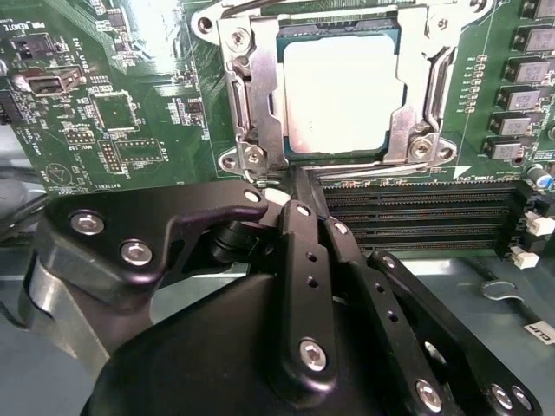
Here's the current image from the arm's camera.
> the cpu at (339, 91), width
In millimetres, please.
It's about 44 mm across.
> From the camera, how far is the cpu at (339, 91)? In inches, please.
Approximately 5.0 in.
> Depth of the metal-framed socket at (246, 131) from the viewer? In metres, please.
Depth: 0.142 m.
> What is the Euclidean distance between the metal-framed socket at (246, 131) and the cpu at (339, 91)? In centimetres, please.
It's about 4.0 cm.
